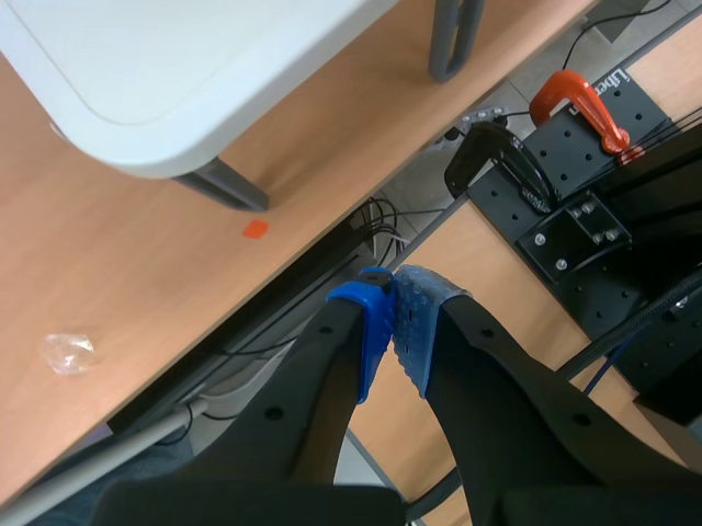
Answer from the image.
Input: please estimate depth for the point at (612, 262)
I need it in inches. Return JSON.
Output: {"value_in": 15.7}
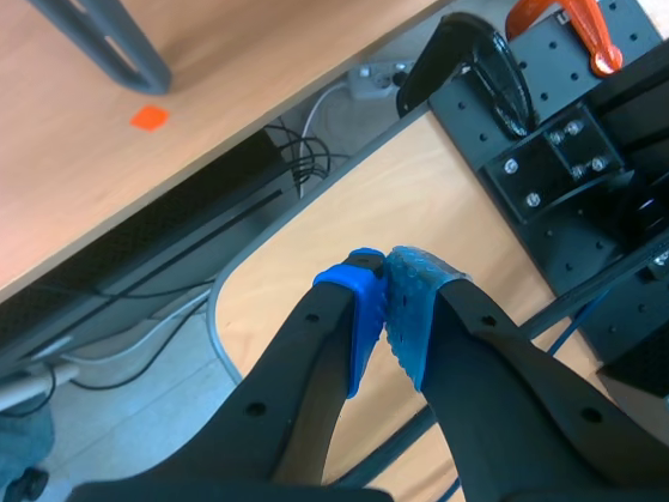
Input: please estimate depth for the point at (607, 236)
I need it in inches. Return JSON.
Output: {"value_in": 14.3}
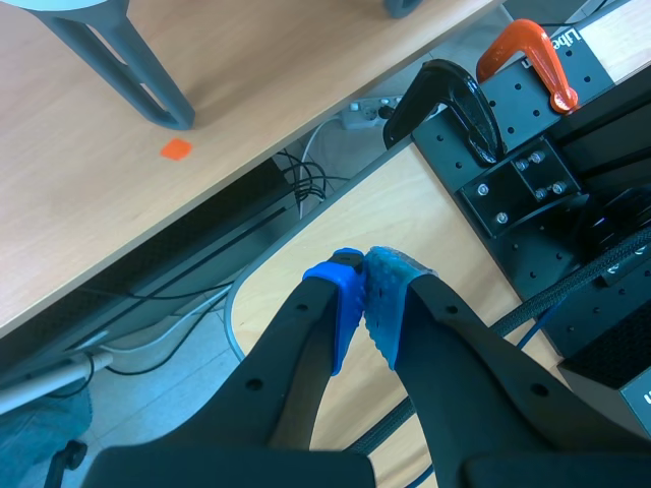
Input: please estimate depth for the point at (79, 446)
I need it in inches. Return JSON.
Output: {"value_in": 40.3}
